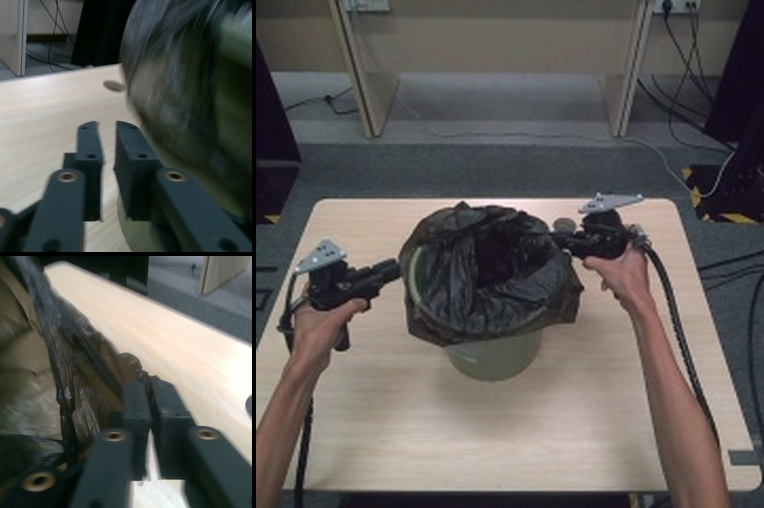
[request] Tell me if the spot at pixel column 110, row 44 is beyond 300 centimeters from the camera. (Y/N)
[reply] N
[request] Tell me if the spot at pixel column 66, row 98 is beyond 20 centimeters from the camera. (Y/N)
[reply] Y
[request] Tell me if the spot at pixel column 107, row 71 is beyond 24 centimeters from the camera. (Y/N)
[reply] Y
[request] Tell me if the spot at pixel column 78, row 64 is beyond 80 centimeters from the camera. (Y/N)
[reply] Y
[request] Tell me if the spot at pixel column 62, row 46 is beyond 110 centimeters from the camera. (Y/N)
[reply] Y
[request] Tell me if the spot at pixel column 114, row 228 is beyond 50 centimeters from the camera. (Y/N)
[reply] N
